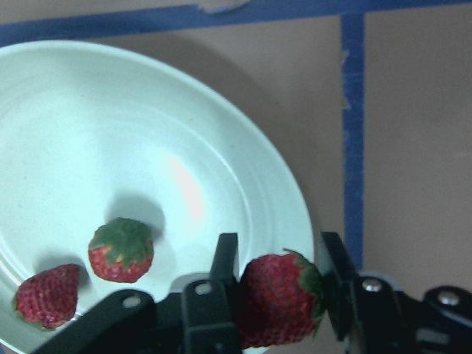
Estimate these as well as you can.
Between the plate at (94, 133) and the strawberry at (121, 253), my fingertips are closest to the strawberry.
